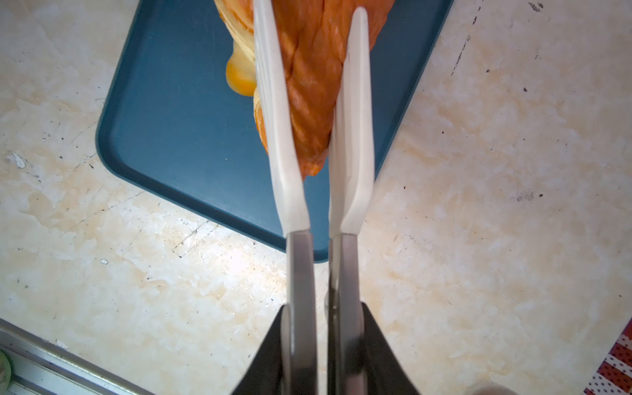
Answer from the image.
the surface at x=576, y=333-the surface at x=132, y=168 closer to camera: surface at x=132, y=168
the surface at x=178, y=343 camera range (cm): 25.0
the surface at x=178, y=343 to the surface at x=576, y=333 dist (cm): 47.4
